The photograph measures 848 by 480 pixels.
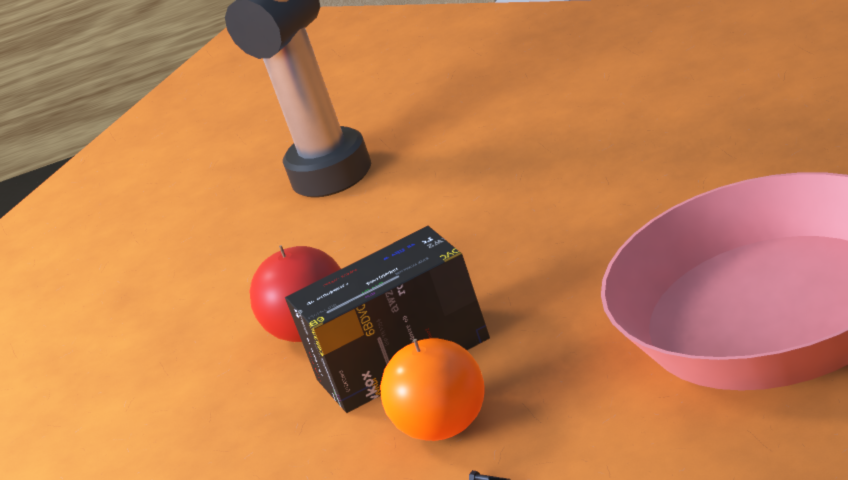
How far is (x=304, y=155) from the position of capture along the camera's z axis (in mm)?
1775

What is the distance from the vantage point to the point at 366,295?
1437 mm

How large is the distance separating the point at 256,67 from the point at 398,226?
465mm

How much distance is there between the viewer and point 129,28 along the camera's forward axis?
3.890m

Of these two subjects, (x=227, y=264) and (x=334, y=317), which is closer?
(x=334, y=317)

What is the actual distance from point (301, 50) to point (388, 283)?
35.7 centimetres

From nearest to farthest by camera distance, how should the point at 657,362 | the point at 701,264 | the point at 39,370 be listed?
the point at 657,362 → the point at 701,264 → the point at 39,370

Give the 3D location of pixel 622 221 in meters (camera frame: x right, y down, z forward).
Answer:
(0.164, -0.015, 1.583)

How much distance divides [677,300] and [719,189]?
0.102 metres

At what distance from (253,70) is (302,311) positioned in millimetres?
687

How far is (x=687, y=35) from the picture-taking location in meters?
1.844

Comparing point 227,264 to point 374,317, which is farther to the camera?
point 227,264

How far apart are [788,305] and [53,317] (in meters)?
0.686

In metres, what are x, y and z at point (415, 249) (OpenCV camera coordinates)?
(-0.007, 0.007, 1.475)

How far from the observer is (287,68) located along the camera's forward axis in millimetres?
1725

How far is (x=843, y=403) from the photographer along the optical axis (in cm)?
129.4

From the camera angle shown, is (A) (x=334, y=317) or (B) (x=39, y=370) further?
(B) (x=39, y=370)

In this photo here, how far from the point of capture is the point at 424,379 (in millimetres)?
1354

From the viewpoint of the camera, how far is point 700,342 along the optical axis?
4.581 ft

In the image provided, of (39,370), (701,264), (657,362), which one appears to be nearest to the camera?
(657,362)

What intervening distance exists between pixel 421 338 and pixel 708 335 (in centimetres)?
21.9

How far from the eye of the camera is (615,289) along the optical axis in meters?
1.429

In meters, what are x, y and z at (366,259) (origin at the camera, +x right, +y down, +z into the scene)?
(-0.045, 0.015, 1.484)
